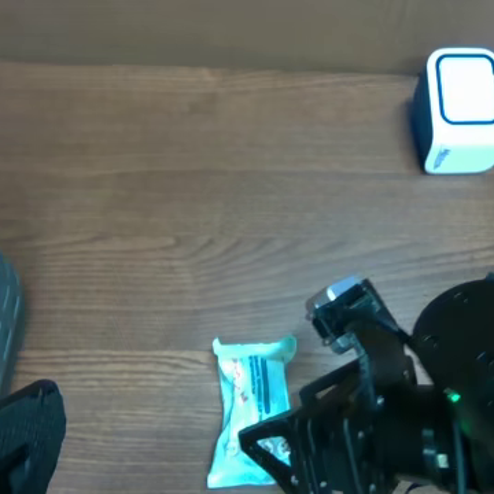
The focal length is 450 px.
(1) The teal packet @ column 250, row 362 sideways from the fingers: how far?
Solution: Left by 3.5 cm.
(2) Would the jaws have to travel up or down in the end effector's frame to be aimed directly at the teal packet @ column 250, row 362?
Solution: Down.
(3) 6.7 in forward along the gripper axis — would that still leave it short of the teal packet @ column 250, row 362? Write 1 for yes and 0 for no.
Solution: 1
